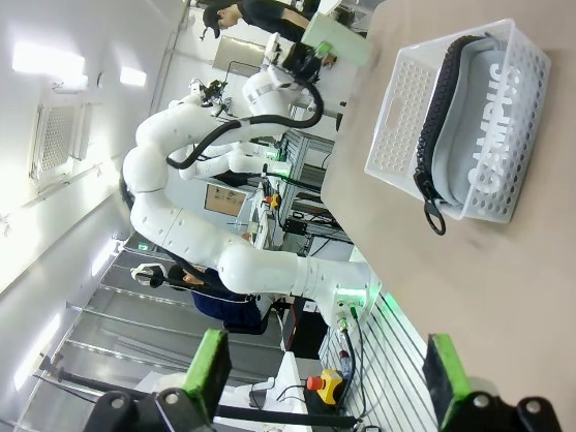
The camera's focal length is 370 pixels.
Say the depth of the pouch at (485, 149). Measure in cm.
32.6 cm.
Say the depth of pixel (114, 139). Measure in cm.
363.8 cm.
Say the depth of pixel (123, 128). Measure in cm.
386.2 cm.
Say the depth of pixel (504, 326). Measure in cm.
32.7 cm.
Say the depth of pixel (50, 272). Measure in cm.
276.2 cm.
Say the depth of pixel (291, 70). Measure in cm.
93.5 cm.
